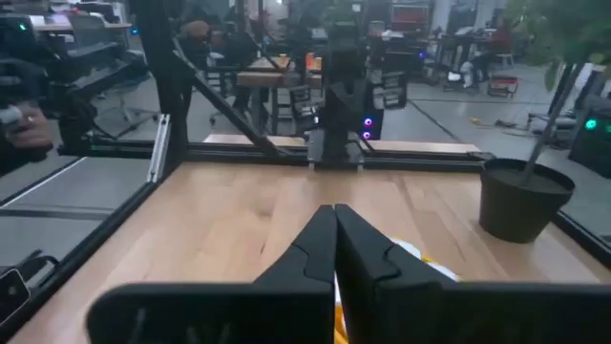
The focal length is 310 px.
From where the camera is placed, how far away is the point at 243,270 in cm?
40.9

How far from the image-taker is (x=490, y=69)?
4678 mm

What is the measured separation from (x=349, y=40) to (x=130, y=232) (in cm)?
46.9

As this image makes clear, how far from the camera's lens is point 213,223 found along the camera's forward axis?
1.659 feet

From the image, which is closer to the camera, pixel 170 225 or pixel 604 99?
pixel 170 225

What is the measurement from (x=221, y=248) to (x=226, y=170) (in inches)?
10.50

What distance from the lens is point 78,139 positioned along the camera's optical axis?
2.363 feet

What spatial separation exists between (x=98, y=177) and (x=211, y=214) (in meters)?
2.332

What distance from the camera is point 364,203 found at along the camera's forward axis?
57.5 centimetres

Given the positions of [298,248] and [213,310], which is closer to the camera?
[213,310]

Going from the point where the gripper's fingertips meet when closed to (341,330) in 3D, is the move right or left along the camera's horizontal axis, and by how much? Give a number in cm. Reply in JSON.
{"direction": "right", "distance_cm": 2.2}

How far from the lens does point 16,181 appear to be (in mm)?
2276

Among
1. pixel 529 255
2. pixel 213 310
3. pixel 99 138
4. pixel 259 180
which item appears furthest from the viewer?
pixel 99 138

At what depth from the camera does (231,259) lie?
42.9 cm

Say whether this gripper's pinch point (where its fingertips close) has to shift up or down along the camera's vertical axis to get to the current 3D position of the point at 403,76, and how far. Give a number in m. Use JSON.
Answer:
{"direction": "up", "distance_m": 0.166}

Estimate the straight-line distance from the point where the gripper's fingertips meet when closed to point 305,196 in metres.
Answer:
0.483

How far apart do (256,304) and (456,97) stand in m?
5.531

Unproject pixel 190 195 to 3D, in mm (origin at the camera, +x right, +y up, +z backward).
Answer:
(-215, -46, -584)

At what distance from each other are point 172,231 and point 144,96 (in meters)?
3.912

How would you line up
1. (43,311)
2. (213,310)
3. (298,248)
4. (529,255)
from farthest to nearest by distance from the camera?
(529,255) > (43,311) > (298,248) > (213,310)

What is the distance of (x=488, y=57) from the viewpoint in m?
4.642

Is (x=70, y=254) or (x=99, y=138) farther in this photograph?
(x=99, y=138)

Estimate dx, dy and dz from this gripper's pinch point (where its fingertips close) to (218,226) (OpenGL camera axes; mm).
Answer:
(-148, -70, -386)

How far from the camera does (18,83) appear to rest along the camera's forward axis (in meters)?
0.491

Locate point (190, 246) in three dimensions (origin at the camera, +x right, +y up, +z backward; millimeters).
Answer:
(-166, -109, -452)

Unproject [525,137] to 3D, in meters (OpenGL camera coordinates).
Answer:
(2.590, 0.399, -3.590)

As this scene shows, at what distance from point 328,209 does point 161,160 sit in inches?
24.56
